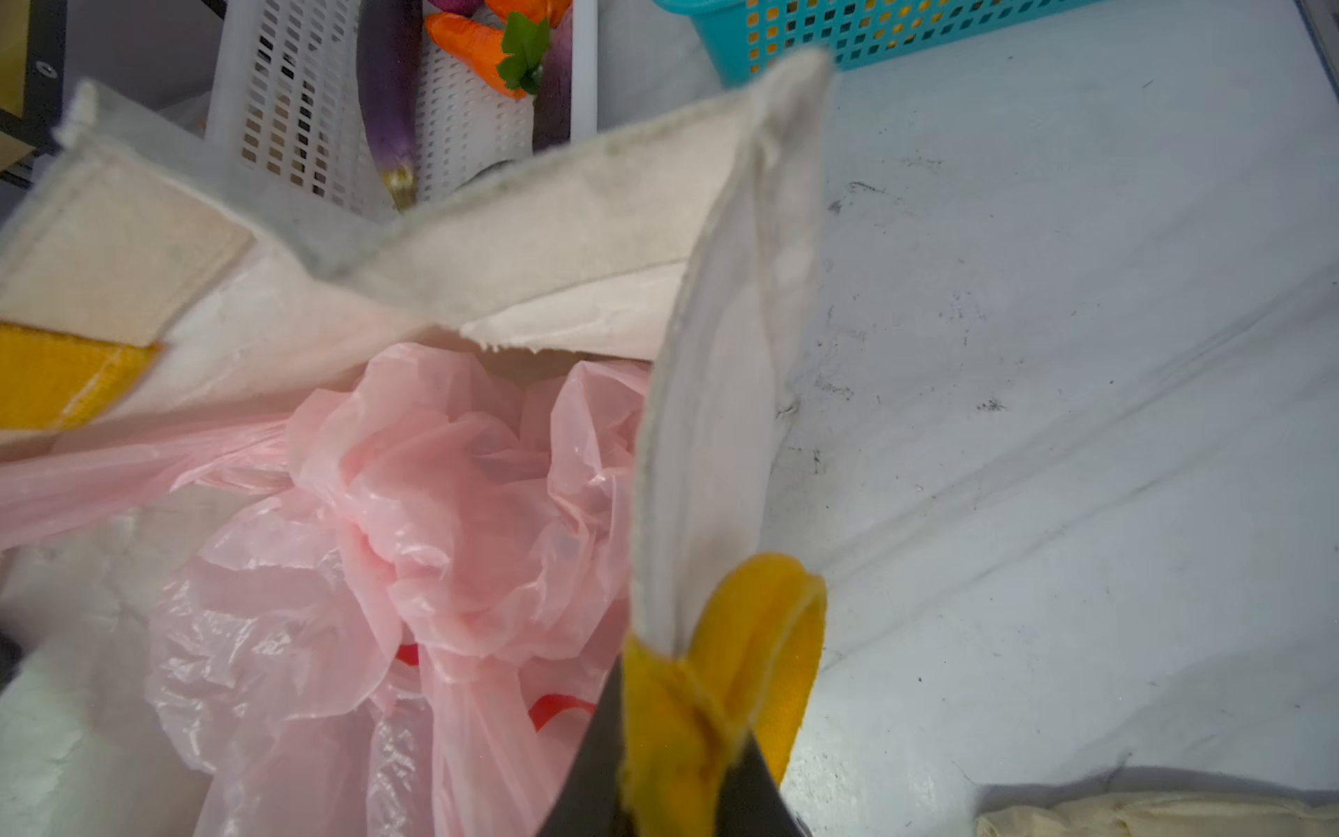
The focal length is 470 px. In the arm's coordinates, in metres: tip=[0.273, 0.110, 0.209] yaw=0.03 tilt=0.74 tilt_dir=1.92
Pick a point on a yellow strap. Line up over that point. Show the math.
Yellow strap: pixel (694, 702)
Spot straight below the gripper: (748, 572)
Error right in the image ≈ 0.015 m (measured in the arm's xy plane; from this camera angle, the point appears left of the landing spot)
Error up in the image ≈ 0.007 m (measured in the arm's xy plane; from this camera angle, the point appears below the landing spot)
Image right, in the arm's axes = (cos(yaw), sin(yaw)) = (cos(0.03), sin(0.03)) = (1.000, 0.030)
Image up, in the arm's axes = (-sin(yaw), cos(yaw)) = (-0.030, 1.000)
Move = error right × image right + error up × image up = 0.015 × (1.000, 0.030) + 0.007 × (-0.030, 1.000) = (0.015, 0.007) m
New position = tip + move = (0.273, 0.110) + (0.015, 0.007) = (0.288, 0.117) m
Length of the move = √(0.015² + 0.007²) = 0.017 m
Lined up to begin with (within 0.02 m)? 0.017 < 0.02, so yes
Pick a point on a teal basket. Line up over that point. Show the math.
Teal basket: pixel (750, 30)
Spot straight below the gripper: (748, 572)
Error right in the image ≈ 0.022 m
Error up in the image ≈ 0.276 m
Image right, in the arm's axes = (cos(yaw), sin(yaw)) = (cos(0.03), sin(0.03)) = (1.000, 0.030)
Image up, in the arm's axes = (-sin(yaw), cos(yaw)) = (-0.030, 1.000)
Move = error right × image right + error up × image up = 0.022 × (1.000, 0.030) + 0.276 × (-0.030, 1.000) = (0.014, 0.277) m
New position = tip + move = (0.273, 0.110) + (0.014, 0.277) = (0.287, 0.387) m
Length of the move = √(0.014² + 0.277²) = 0.277 m
Lined up to begin with (within 0.02 m)? 0.277 ≥ 0.02, so no
